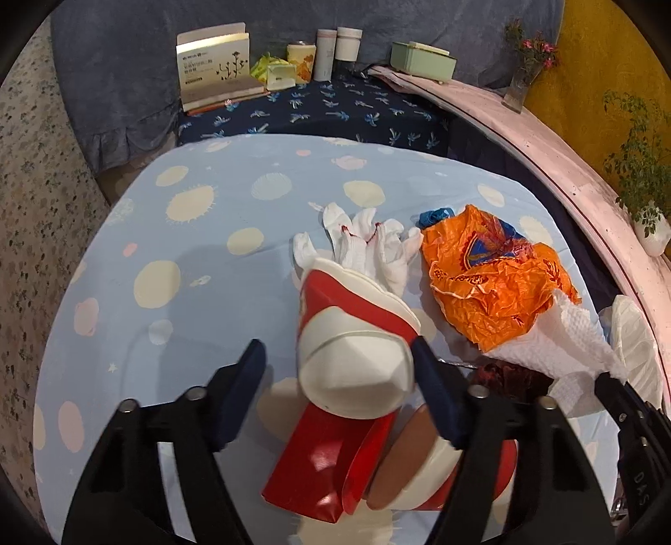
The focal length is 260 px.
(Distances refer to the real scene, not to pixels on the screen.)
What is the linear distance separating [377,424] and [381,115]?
1.996 feet

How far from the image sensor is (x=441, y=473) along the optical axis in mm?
87

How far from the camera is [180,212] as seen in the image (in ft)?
0.794

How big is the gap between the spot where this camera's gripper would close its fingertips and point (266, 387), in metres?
0.065

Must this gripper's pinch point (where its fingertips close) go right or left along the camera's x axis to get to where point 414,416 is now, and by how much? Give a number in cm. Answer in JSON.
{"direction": "right", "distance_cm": 4.8}

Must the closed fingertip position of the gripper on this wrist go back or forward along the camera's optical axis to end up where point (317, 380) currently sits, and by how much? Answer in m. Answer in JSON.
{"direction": "back", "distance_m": 0.034}

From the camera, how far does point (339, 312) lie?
0.108m

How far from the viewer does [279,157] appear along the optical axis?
305mm

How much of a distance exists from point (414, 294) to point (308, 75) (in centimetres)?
76.0

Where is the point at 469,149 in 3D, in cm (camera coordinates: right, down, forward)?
(40.1, -37.1, 64.2)

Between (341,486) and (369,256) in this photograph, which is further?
(369,256)

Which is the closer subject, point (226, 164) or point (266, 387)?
point (266, 387)

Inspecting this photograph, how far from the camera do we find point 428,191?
0.952ft

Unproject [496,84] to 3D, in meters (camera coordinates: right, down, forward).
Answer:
(0.766, -0.895, 0.804)

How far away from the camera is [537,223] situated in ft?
0.972

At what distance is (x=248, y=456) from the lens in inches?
4.93

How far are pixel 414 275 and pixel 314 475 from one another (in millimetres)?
173

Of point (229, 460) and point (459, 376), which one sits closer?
point (459, 376)

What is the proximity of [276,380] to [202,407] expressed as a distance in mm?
97

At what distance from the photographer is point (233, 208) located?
0.247 m

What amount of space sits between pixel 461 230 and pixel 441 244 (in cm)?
2.5

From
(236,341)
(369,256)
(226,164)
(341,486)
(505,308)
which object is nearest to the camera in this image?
(341,486)

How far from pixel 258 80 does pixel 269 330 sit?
660 mm

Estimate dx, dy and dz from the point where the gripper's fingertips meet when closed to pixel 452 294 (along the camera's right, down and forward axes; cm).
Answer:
(7.9, -1.9, 3.1)

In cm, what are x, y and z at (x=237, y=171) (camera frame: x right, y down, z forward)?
(-12.3, -12.4, 28.5)

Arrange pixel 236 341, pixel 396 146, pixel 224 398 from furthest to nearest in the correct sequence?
pixel 396 146
pixel 236 341
pixel 224 398

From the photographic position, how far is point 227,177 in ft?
0.913
